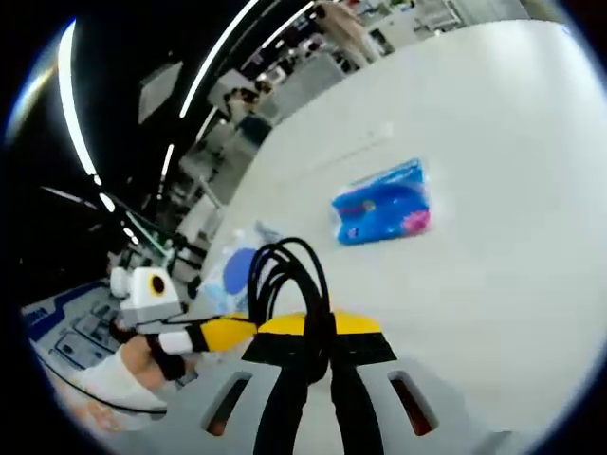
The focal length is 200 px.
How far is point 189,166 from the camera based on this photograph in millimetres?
4119

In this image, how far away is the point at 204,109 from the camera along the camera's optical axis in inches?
135.33

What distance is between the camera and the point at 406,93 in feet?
1.16

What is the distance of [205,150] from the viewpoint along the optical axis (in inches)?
161.83

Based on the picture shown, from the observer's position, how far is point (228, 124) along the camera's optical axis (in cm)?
373.9

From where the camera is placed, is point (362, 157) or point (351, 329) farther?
point (362, 157)

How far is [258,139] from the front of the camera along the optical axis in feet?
11.87

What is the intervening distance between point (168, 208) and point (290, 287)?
5501 millimetres

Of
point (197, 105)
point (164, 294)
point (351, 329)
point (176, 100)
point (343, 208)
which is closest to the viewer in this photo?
point (351, 329)

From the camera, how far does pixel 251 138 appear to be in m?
3.60

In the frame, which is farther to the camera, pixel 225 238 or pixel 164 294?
pixel 225 238

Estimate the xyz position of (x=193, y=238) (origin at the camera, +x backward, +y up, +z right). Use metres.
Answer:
(-1.880, -0.177, -1.300)

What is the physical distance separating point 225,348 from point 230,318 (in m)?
0.03

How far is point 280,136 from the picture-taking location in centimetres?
85.8

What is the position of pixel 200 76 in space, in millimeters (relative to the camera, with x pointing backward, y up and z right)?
(-2741, 2921, -2289)

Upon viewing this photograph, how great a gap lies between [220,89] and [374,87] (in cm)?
414.6

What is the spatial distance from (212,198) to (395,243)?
5.618ft

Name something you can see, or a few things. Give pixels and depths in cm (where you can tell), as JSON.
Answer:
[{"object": "black cable", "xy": [290, 280]}, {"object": "blue packet", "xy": [384, 205], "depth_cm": 24.5}]
